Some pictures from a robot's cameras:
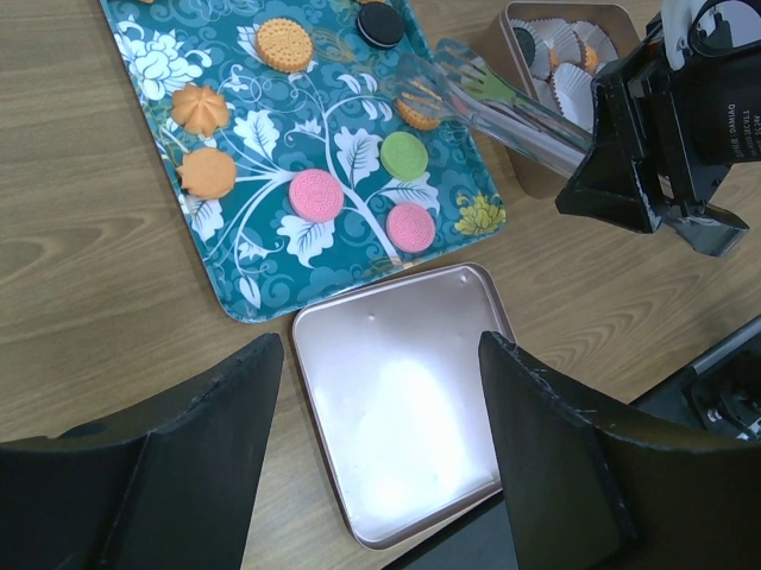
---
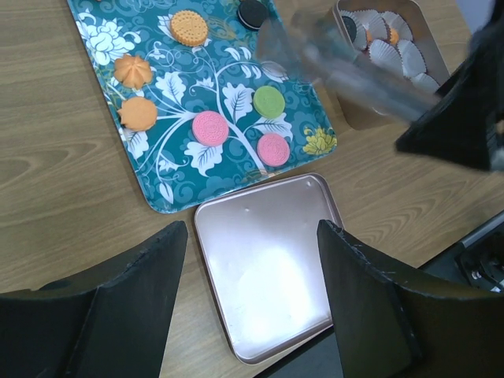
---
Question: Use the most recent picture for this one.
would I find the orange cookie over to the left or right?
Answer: left

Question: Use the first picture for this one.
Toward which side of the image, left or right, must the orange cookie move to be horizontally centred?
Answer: right

